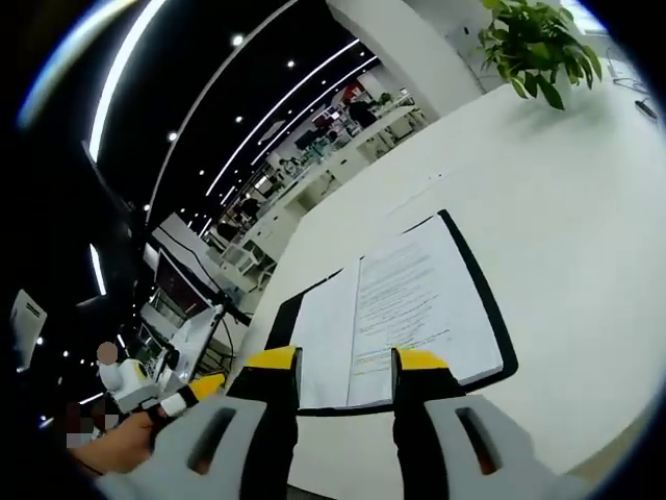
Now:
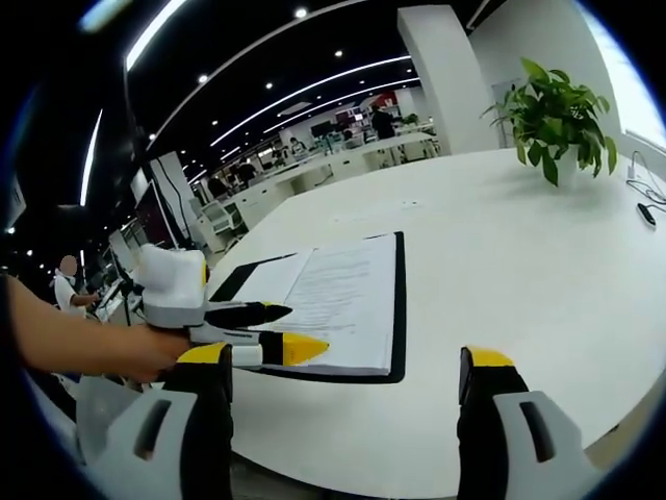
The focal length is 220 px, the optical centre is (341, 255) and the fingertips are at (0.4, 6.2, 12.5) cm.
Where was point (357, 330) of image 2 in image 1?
[453, 335]
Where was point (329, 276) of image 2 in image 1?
[392, 284]
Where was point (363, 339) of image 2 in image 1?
[465, 341]
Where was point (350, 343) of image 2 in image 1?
[453, 351]
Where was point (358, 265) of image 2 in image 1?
[418, 261]
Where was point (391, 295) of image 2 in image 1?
[470, 284]
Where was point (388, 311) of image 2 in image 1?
[476, 303]
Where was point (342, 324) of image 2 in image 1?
[434, 333]
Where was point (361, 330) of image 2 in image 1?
[458, 333]
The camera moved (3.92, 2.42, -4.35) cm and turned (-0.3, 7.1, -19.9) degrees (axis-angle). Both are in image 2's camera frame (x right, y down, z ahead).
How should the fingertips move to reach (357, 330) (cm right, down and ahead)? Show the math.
In image 1: (453, 335)
Lens distortion: too large to triangulate
Estimated depth ≈ 26.0 cm
Right of the camera ≈ 2.0 cm
Down from the camera ≈ 9.3 cm
From the fingertips = (right, down, depth) - fingertips = (2.0, 9.3, 26.0) - (0.4, 6.2, 12.5) = (1.6, 3.1, 13.5) cm
Would the fingertips close on that exact spot? no
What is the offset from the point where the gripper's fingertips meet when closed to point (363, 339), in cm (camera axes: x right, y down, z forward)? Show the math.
In image 1: (465, 341)
Lens distortion: too large to triangulate
Estimated depth ≈ 24.5 cm
Right of the camera ≈ 2.6 cm
Down from the camera ≈ 9.8 cm
From the fingertips = (right, down, depth) - fingertips = (2.6, 9.8, 24.5) - (0.4, 6.2, 12.5) = (2.2, 3.6, 12.0) cm
Would the fingertips close on that exact spot? no
